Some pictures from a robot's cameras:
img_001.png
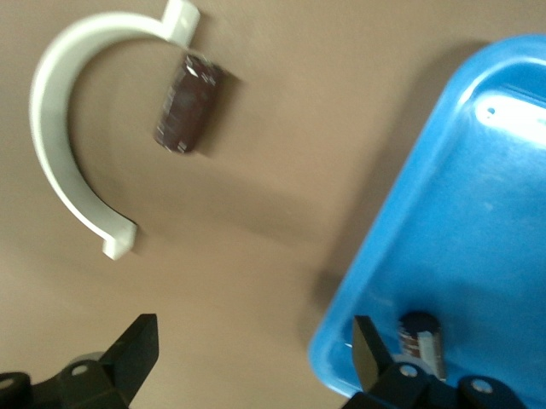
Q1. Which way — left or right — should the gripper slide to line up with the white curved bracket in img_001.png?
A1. left

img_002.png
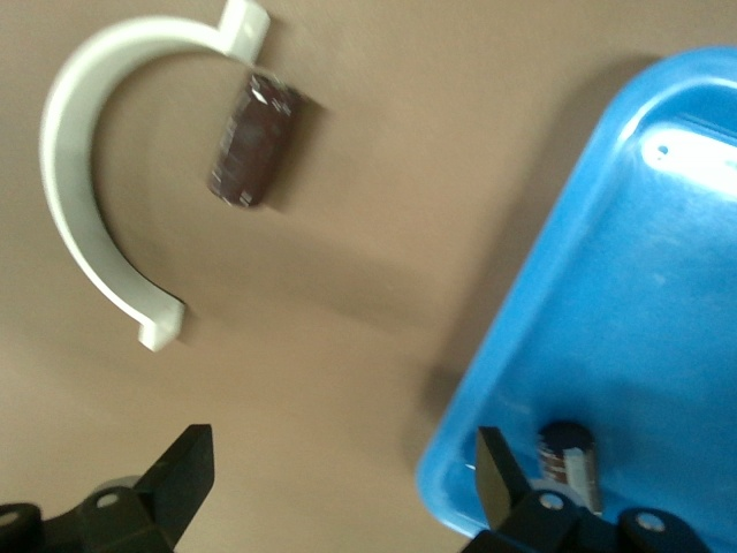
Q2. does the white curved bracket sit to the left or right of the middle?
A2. left

